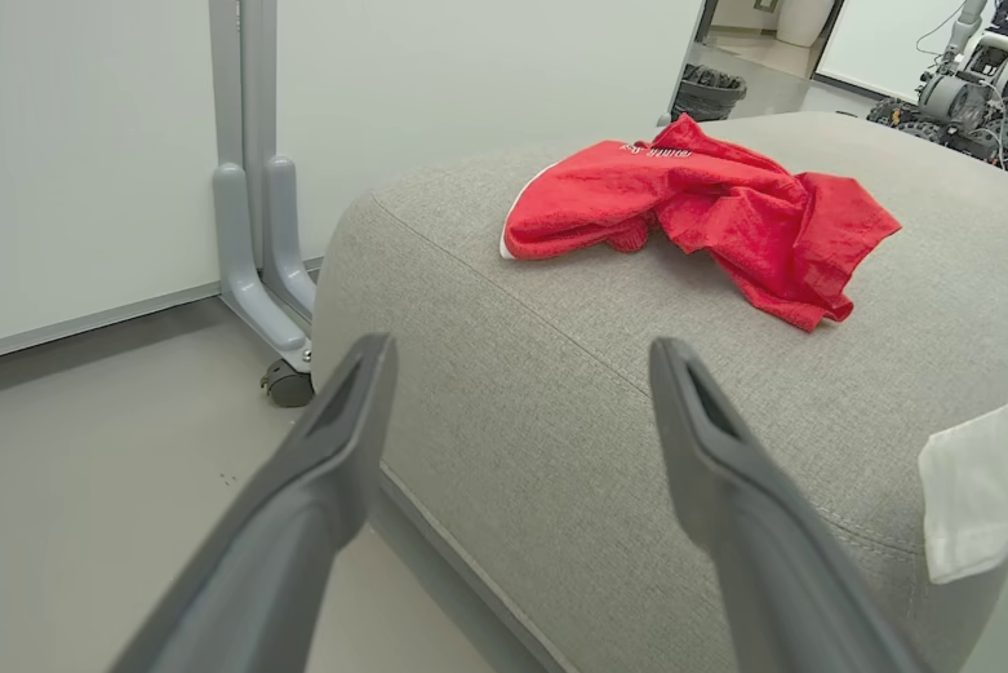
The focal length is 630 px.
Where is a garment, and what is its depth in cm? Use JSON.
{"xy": [787, 227], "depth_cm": 43.5}
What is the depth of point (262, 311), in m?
0.795
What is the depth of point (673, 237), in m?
0.436
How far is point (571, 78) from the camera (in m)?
1.140
